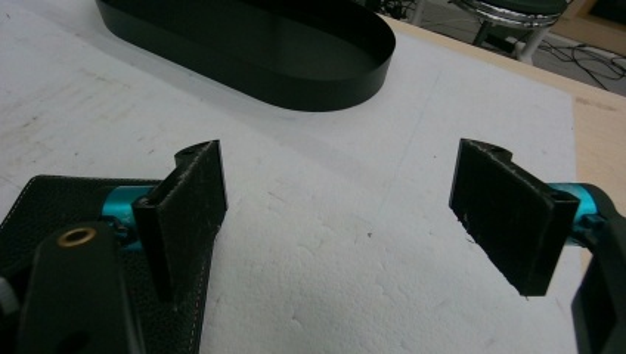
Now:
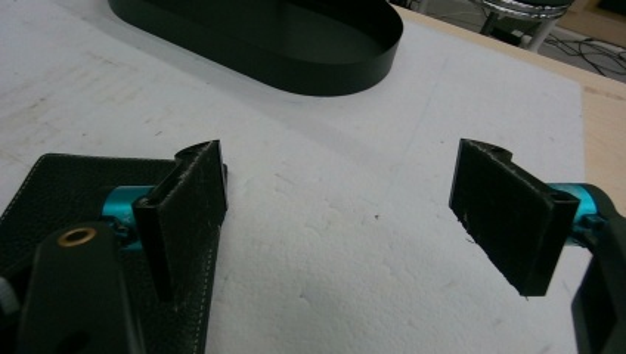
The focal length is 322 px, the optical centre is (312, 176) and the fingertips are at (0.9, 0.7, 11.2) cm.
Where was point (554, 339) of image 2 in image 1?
out of view
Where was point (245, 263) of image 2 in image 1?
[237, 284]
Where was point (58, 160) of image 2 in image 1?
[49, 181]
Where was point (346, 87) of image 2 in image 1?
[339, 102]
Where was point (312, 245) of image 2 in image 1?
[304, 265]
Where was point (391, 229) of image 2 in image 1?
[384, 247]
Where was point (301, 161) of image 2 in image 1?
[294, 178]
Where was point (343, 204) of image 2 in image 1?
[335, 222]
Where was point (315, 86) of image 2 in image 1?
[308, 101]
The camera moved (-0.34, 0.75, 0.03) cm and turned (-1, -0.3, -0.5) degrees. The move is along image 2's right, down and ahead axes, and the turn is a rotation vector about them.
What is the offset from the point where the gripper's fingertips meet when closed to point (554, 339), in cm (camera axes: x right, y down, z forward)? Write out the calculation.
Same point in image 1: out of view, so can't triangulate
Depth by eye ≈ 15.4 cm
Right of the camera ≈ 11.7 cm
Down from the camera ≈ 7.9 cm
From the fingertips = (right, down, depth) - fingertips = (11.7, 7.9, 15.4) - (0.9, 0.7, 11.2) = (10.8, 7.2, 4.2) cm
Between the fingers? no
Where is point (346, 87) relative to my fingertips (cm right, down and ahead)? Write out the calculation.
Same point in image 1: (339, 102)
Lens distortion: small
Corrected for the turn = (339, 102) rotated by (1, 0.3, 0.5) degrees = (341, 96)
Shift in y = 96 - 87 = 9 px, too small to triangulate
Depth by eye ≈ 24.7 cm
Right of the camera = (x - centre x) × depth / focal length = (346 - 312) × 24.7 / 322 = 2.6 cm
Down from the camera = (y - centre y) × depth / focal length = (87 - 176) × 24.7 / 322 = -6.8 cm
From the fingertips = (right, down, depth) - fingertips = (2.6, -6.8, 24.7) - (0.9, 0.7, 11.2) = (1.7, -7.5, 13.5) cm
Between the fingers? no
